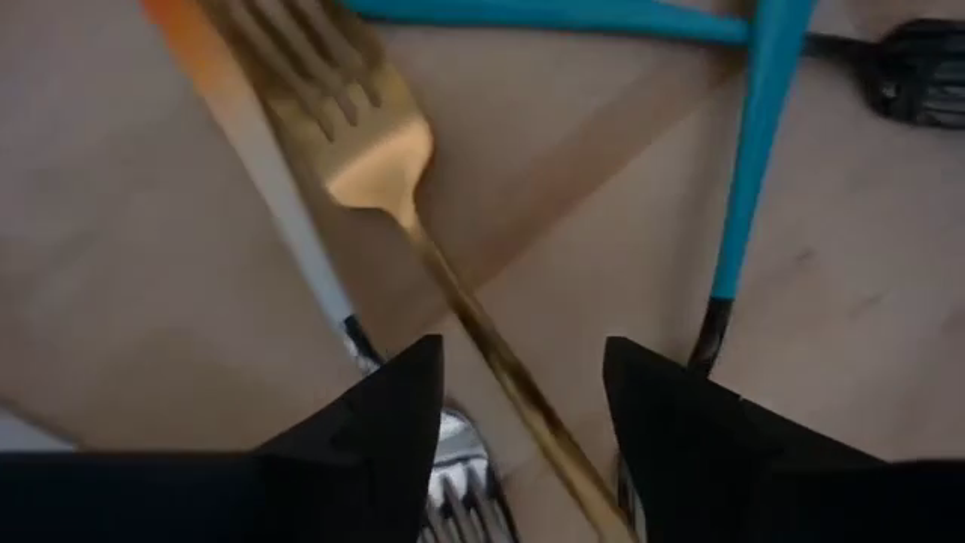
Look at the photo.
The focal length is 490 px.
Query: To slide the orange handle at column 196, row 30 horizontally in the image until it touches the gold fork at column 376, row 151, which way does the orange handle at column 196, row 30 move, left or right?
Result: right
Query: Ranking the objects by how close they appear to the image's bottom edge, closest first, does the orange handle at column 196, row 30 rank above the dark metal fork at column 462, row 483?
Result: no
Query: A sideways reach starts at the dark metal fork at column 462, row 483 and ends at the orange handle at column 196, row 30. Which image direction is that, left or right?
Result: left
